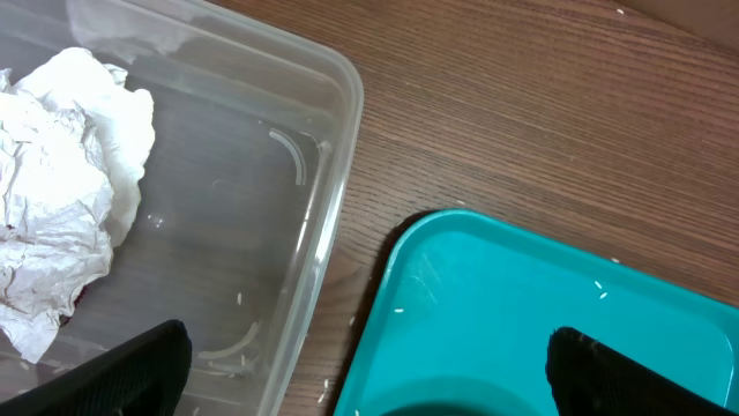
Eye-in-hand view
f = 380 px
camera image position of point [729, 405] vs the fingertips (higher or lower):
lower
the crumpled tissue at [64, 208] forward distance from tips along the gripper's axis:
9 centimeters
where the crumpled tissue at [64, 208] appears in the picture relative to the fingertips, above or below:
above
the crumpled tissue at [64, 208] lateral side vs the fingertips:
left
